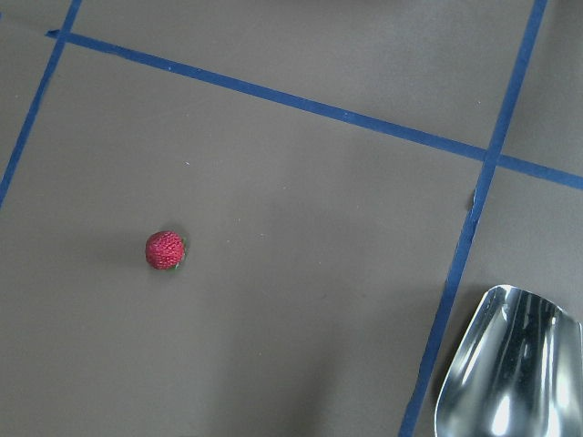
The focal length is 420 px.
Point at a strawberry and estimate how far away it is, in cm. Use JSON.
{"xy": [165, 246], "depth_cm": 33.8}
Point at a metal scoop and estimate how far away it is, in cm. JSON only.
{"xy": [513, 384], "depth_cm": 30.2}
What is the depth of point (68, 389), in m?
0.359
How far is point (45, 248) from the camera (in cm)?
37.4
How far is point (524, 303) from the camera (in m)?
0.315
